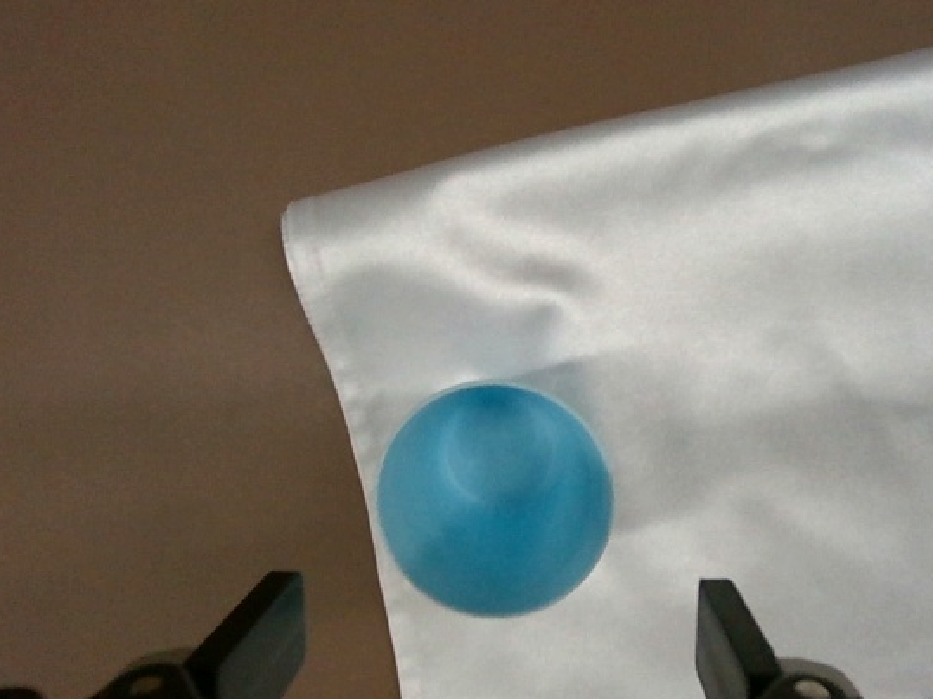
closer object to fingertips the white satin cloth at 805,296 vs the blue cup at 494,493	The blue cup.
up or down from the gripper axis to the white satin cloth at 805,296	Up.
